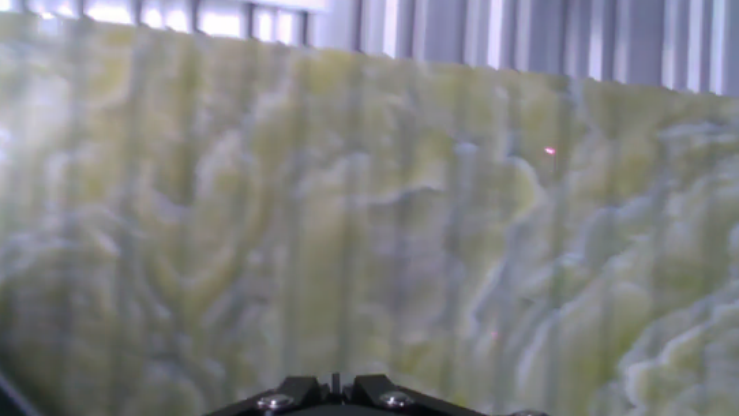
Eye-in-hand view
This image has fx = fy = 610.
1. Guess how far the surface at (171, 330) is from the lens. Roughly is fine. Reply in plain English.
Depth: 447 millimeters.
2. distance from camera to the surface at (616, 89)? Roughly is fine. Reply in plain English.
It's about 475 millimeters away.
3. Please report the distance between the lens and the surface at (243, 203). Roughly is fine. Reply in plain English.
Estimated at 454 millimeters.
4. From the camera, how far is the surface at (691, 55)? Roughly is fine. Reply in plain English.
Close to 480 millimeters.
